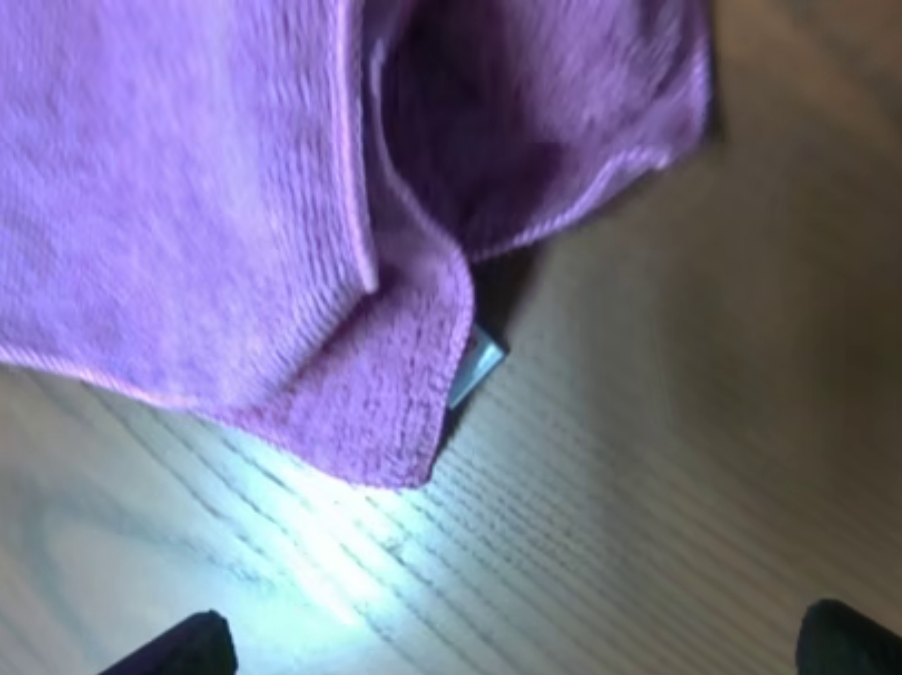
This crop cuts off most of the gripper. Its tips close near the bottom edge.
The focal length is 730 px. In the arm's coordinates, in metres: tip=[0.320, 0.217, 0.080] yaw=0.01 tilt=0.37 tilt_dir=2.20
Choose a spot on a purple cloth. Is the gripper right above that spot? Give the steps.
Purple cloth: at (297, 130)
Going straight down, the gripper lands at: (582, 492)
Gap right in the image ~ -0.055 m
Gap up in the image ~ 0.082 m
Image right, in the arm's axes = (cos(yaw), sin(yaw)) = (cos(0.01), sin(0.01)) = (1.000, 0.010)
Image up, in the arm's axes = (-sin(yaw), cos(yaw)) = (-0.010, 1.000)
Move = gap right * image right + gap up * image up = -0.055 * (1.000, 0.010) + 0.082 * (-0.010, 1.000) = (-0.056, 0.081) m
Goal = tip + move = (0.320, 0.217) + (-0.056, 0.081) = (0.264, 0.298) m
Length of the move = sqrt((-0.056)**2 + 0.081**2) = 0.098 m
Lined up (within 0.02 m)? 0.098 >= 0.02, so no
